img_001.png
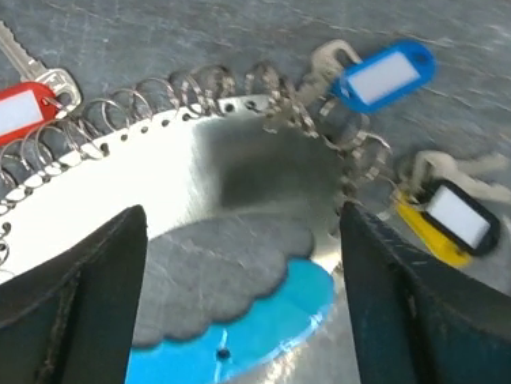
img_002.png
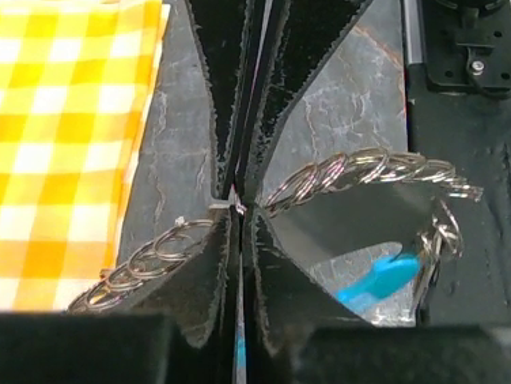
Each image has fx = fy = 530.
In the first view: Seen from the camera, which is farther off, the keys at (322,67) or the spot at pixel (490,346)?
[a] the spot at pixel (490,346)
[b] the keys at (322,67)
b
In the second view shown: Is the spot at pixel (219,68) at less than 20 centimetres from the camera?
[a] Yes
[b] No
a
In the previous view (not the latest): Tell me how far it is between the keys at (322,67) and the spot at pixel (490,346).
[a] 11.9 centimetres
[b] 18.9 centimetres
b
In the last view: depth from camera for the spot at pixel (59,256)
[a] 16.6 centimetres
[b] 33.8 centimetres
b
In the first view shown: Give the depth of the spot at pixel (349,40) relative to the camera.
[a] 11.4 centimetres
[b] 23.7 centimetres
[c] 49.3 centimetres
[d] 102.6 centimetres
b
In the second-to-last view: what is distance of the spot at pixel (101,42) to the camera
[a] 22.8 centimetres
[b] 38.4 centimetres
a
